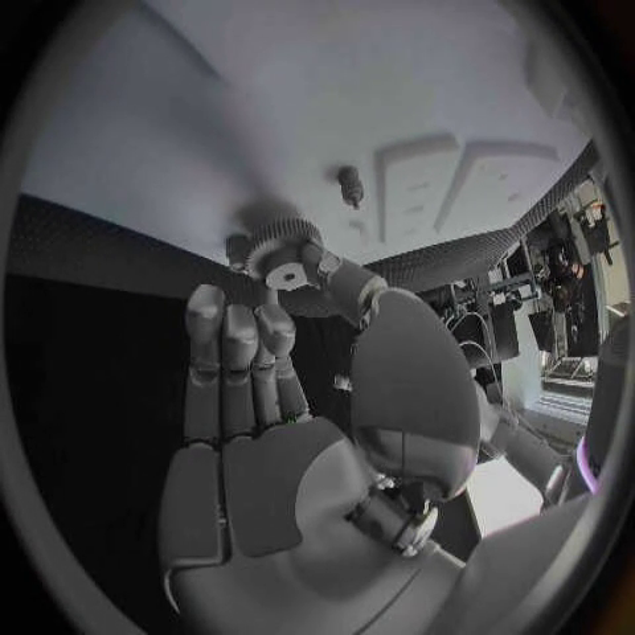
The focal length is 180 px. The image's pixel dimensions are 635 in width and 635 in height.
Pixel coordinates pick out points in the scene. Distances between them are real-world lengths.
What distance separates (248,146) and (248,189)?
28 mm

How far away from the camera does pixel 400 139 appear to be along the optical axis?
7.3cm

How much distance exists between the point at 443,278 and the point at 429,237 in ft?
1.129

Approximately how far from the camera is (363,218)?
146 mm

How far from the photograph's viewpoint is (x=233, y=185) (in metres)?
0.090

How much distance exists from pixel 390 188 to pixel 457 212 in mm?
99

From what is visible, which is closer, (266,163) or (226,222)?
(266,163)

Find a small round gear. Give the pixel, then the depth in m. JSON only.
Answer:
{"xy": [281, 253], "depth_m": 0.120}

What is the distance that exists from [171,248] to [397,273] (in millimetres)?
367

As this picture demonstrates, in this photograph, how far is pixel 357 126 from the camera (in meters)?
0.068

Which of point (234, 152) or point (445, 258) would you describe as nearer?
point (234, 152)

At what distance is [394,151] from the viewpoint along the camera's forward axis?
0.261 feet

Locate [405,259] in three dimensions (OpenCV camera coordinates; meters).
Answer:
(0.155, -0.077, 0.268)

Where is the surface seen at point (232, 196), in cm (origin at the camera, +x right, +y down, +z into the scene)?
(-5.1, -6.2, 9.8)

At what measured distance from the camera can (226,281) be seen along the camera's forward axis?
0.738 ft

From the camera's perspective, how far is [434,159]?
7.7cm

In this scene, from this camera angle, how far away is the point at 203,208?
0.098 metres

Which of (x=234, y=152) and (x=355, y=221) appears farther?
(x=355, y=221)
